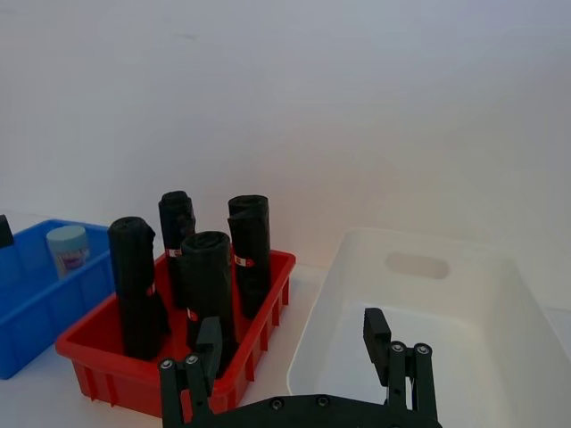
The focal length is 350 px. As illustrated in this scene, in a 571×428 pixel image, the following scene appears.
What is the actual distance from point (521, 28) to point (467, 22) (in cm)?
5.6

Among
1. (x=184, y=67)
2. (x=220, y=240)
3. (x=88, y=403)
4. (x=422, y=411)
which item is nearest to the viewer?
(x=422, y=411)

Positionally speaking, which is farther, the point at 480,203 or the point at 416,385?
the point at 480,203

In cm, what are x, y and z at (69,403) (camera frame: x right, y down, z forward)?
(-21.3, 18.7, 34.4)

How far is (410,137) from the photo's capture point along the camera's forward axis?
1.532ft

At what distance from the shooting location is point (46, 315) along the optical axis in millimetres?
399

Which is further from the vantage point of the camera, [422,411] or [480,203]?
[480,203]

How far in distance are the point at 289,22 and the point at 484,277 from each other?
1.332 ft

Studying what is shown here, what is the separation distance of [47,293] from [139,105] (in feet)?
1.076

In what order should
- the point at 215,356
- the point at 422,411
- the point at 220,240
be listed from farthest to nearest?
the point at 220,240
the point at 215,356
the point at 422,411

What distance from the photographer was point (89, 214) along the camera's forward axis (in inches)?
28.01

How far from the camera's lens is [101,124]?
615 millimetres

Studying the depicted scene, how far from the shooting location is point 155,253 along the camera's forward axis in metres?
0.610

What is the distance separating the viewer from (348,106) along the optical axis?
18.77 inches

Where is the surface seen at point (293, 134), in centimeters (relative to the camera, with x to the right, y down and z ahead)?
(1.4, -11.8, 51.6)

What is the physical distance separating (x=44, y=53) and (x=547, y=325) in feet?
2.597

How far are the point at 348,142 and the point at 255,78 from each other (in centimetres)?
16.2

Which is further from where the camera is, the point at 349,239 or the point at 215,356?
the point at 349,239

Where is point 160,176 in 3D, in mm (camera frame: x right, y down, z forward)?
(-219, -66, 620)

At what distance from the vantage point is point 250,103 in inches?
20.43

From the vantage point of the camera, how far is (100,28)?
1.795 feet

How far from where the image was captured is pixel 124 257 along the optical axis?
13.18 inches

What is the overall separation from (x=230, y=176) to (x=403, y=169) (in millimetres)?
269
